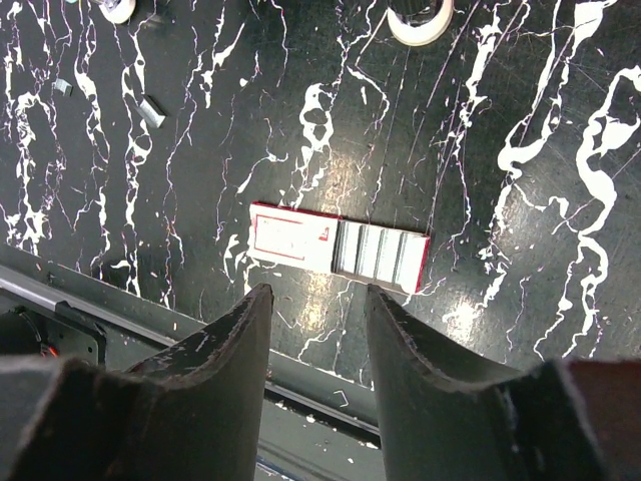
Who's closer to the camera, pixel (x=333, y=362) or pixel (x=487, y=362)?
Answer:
pixel (x=487, y=362)
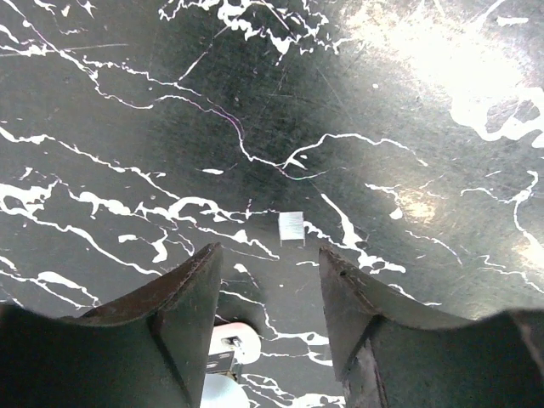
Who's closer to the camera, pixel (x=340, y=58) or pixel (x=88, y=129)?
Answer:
pixel (x=340, y=58)
